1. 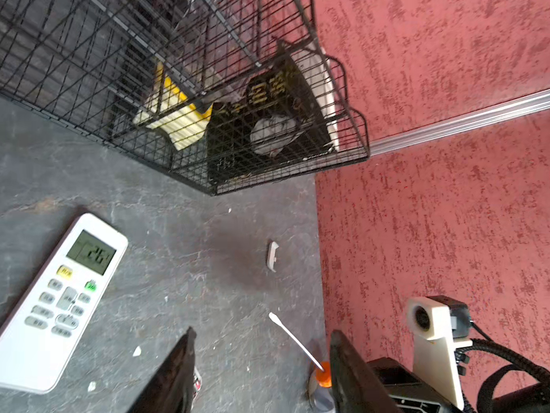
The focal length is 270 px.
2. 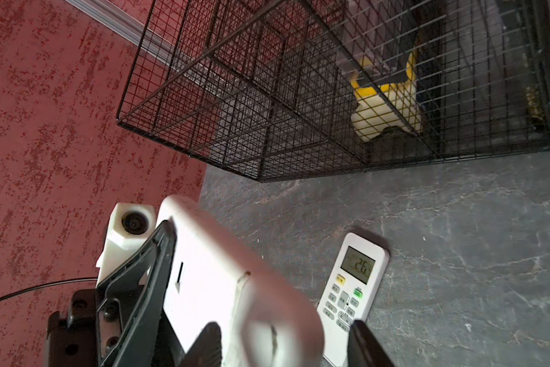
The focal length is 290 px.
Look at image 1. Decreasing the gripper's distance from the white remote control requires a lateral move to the left.
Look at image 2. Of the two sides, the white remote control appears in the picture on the right.
